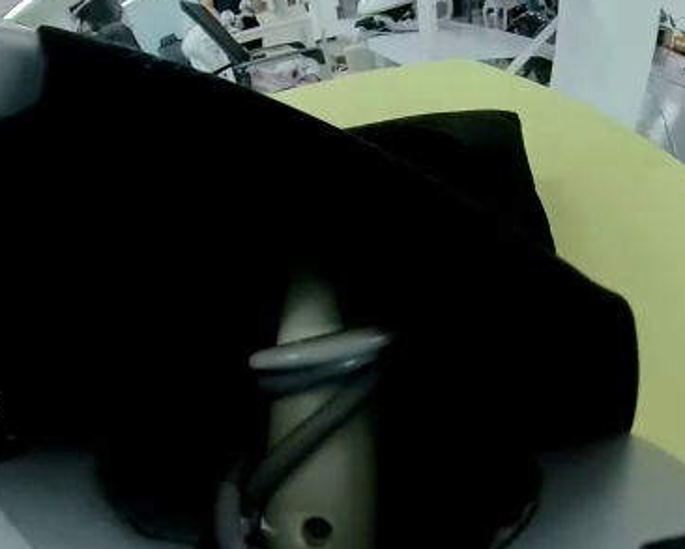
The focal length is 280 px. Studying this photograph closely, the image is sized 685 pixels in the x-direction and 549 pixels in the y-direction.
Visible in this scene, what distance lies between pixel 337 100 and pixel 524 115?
26.6 centimetres

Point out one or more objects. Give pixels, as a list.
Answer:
- hair dryer [328,488]
- grey cord [315,360]

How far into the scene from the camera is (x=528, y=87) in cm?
32.1

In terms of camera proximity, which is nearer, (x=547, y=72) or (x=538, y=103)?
(x=538, y=103)

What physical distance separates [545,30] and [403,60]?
492 mm

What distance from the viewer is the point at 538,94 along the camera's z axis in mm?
303

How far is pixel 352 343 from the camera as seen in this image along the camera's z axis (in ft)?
0.308

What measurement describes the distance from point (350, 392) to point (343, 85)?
495mm

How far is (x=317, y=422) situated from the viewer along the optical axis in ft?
0.284

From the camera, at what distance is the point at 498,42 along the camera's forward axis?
2.539 feet

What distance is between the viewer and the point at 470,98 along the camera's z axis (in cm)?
32.1

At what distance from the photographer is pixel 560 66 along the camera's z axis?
2.057 ft

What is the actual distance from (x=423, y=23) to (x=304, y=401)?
88.2 centimetres

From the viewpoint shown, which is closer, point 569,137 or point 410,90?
point 569,137

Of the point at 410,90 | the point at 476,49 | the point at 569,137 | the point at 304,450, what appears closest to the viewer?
the point at 304,450

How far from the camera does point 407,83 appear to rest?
0.388 m

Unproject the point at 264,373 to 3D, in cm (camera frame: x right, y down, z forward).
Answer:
(-2.6, 3.5, 9.5)

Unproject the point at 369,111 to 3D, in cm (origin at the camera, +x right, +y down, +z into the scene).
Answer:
(4.0, -21.7, 34.2)
